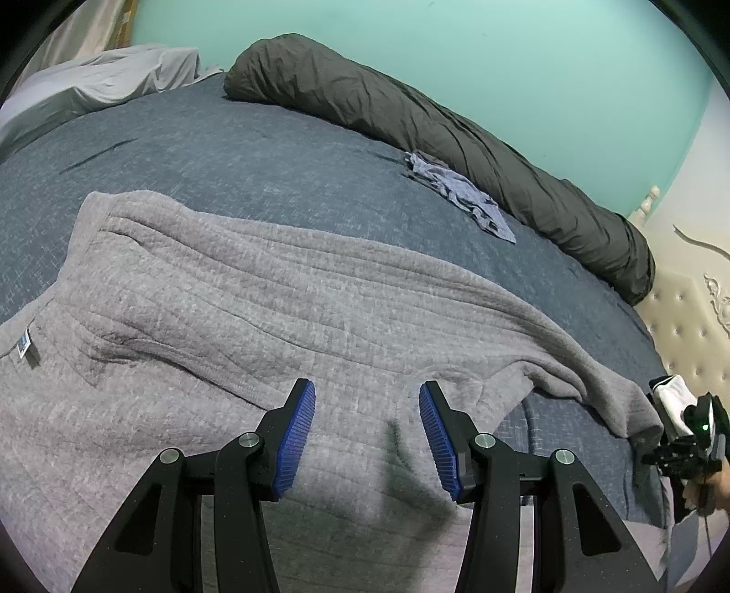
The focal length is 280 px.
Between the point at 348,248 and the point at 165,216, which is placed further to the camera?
the point at 348,248

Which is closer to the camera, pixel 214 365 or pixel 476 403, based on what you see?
pixel 214 365

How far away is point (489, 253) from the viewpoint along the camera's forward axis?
1.584 ft

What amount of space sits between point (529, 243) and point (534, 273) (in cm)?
17.7

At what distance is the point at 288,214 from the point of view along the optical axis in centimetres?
30.4

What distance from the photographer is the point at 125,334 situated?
0.104 metres

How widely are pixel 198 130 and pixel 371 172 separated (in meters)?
0.356

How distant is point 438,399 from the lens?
0.105 metres

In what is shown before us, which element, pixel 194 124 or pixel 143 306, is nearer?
pixel 143 306

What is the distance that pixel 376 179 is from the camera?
0.477m

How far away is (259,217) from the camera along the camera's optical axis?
0.280 metres

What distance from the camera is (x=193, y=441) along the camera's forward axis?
10.3 cm

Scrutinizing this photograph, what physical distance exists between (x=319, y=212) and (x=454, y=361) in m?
0.238

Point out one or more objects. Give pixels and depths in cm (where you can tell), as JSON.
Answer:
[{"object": "dark rolled duvet", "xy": [411, 114], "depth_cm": 62.6}, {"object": "small crumpled blue garment", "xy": [461, 196], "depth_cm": 57.7}, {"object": "tufted headboard", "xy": [685, 329]}, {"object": "grey knitted sweater", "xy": [274, 297]}, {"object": "blue bedcover", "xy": [228, 146], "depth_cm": 37.3}]

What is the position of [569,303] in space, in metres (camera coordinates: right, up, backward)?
(0.473, 0.022, -0.528)

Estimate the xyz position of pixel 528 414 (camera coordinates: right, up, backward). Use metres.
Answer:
(0.173, -0.107, -0.248)

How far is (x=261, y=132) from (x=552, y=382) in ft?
2.123

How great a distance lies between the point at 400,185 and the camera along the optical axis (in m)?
0.504
